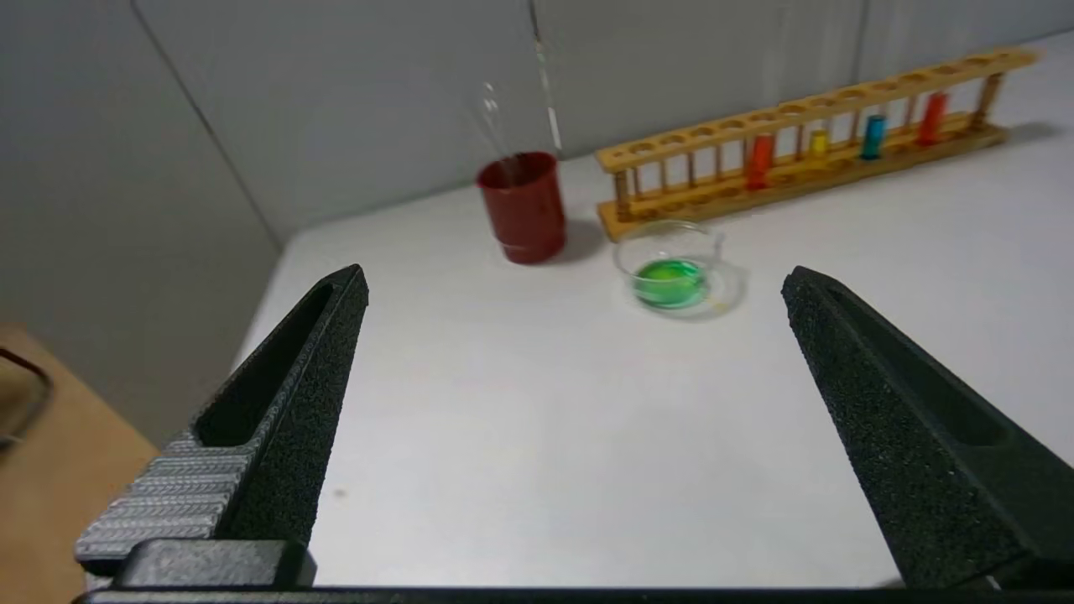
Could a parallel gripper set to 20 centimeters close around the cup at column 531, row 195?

yes

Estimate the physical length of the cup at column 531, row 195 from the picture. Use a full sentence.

The true length of the cup at column 531, row 195, not its pixel size, is 11.1 centimeters.

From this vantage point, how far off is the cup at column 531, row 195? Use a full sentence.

Measured from the camera, the cup at column 531, row 195 is 50.5 centimeters away.

